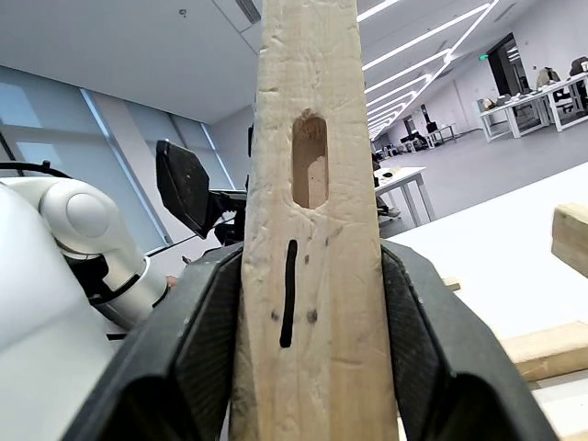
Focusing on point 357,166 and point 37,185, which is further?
point 37,185

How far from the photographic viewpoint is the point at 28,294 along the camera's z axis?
198 millimetres

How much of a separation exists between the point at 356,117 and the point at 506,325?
339 mm

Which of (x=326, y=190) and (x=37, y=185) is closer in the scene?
(x=326, y=190)

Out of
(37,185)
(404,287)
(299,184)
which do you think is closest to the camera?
(404,287)

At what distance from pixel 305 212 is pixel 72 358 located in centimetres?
24.3

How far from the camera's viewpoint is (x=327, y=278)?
0.078 metres

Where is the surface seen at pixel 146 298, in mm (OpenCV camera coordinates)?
(-176, 72, 313)

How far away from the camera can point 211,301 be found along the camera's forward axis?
0.210 ft

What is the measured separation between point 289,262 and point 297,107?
0.172 feet

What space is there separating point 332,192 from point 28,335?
0.793 ft

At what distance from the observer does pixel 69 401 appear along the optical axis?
0.655ft

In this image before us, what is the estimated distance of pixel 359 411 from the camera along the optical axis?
0.069 m

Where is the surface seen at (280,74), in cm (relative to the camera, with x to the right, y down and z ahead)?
(-0.8, -5.6, 9.8)

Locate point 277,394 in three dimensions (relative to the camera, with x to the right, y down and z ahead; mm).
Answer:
(-7, 41, 71)

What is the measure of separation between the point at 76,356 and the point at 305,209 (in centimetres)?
24.4

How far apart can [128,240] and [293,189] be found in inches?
11.19

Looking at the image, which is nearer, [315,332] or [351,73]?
[315,332]

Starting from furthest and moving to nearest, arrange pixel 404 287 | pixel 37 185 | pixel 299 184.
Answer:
pixel 37 185 → pixel 299 184 → pixel 404 287

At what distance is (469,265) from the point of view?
464mm

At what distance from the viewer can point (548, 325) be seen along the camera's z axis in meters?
0.288

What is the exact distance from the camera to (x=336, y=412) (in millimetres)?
70

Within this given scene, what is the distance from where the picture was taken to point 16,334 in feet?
0.608
